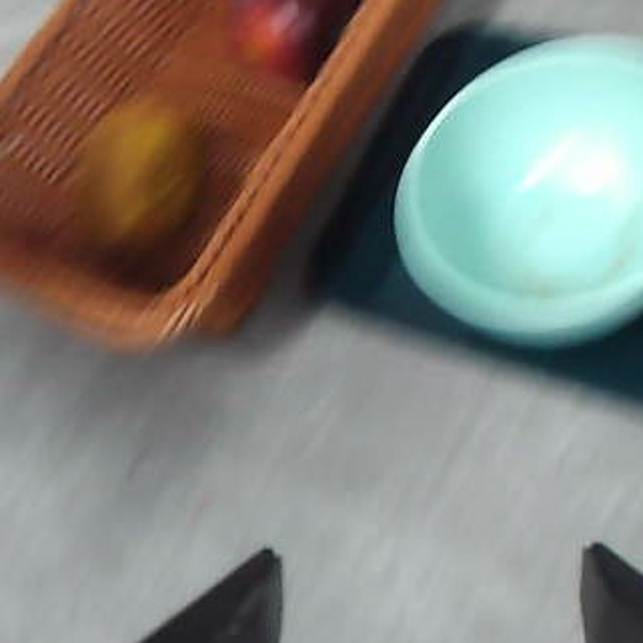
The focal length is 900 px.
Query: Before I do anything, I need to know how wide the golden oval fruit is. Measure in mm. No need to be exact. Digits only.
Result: 57
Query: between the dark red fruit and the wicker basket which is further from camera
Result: wicker basket
